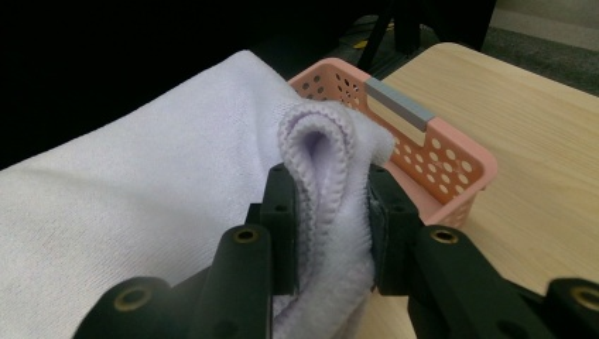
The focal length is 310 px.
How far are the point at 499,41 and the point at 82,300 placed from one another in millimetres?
1599

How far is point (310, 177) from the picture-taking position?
9.5 cm

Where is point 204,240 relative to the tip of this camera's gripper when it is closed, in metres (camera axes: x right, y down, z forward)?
(-0.047, 0.022, 0.010)

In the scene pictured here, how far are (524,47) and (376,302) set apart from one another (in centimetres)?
140.9

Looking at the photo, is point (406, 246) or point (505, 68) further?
point (505, 68)

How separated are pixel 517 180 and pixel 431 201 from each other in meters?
0.08

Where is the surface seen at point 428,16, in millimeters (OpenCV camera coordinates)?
(489, -576, 1150)

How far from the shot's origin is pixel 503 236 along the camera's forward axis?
255 mm

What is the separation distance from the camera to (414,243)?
0.246ft

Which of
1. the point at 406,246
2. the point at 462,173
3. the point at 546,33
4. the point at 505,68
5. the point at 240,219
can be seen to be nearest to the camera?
the point at 406,246

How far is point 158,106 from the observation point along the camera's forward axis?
17.6 cm

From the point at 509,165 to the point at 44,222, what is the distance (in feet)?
1.12

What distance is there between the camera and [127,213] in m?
0.12

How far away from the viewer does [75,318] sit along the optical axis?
0.09 meters

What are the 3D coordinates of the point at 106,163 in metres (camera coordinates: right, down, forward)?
(-0.092, -0.003, 0.146)

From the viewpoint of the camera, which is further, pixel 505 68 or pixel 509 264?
pixel 505 68

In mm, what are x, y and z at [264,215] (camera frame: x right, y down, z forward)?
(-8, 11, 75)

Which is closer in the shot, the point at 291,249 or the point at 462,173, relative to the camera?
the point at 291,249

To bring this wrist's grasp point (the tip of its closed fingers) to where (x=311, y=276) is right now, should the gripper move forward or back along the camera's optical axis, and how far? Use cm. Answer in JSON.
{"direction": "back", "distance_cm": 2.3}

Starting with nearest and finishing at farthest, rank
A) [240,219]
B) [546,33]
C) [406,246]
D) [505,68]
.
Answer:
[406,246], [240,219], [505,68], [546,33]

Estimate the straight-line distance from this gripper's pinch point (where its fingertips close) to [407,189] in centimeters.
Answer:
21.7

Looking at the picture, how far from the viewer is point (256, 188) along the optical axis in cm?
14.0

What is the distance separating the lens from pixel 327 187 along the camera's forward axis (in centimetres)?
9.3

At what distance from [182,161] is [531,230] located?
27.4cm

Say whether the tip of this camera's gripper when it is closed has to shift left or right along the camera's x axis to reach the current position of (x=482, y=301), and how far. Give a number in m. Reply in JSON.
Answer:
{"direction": "right", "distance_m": 0.022}

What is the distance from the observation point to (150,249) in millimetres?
106

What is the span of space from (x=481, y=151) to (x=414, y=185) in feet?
0.31
